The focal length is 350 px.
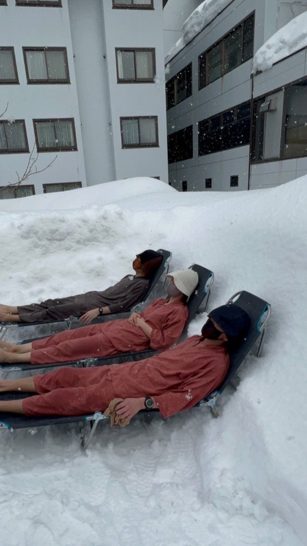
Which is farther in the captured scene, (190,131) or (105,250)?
(190,131)

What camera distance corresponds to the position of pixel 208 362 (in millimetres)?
2750

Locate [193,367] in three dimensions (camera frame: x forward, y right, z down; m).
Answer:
(2.73, 0.31, 0.74)

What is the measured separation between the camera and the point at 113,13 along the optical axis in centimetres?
1336

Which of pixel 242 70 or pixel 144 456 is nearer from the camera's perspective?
pixel 144 456

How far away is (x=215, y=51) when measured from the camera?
15706mm

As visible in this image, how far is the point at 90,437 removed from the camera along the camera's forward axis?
2490 millimetres

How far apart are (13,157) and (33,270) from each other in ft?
31.8

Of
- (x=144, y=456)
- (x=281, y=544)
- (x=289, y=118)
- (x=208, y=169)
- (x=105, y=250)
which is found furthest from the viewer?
(x=208, y=169)

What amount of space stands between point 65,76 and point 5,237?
413 inches

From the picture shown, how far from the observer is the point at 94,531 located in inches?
76.2

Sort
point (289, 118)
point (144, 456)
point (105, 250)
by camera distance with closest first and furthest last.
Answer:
point (144, 456), point (105, 250), point (289, 118)

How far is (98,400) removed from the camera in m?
2.54

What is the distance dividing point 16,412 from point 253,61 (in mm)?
13725

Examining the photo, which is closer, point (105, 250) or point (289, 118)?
point (105, 250)

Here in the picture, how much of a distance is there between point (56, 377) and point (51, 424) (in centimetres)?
38

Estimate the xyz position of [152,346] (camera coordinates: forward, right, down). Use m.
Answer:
(3.44, -0.01, 0.73)

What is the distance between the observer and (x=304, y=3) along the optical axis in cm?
1261

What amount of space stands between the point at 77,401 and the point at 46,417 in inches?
10.5

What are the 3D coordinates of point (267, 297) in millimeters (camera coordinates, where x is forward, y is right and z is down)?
(3200, 1013, 234)

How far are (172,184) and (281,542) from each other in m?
21.3

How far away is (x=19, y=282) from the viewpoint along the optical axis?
15.9ft

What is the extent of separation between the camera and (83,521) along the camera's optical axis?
1988 millimetres
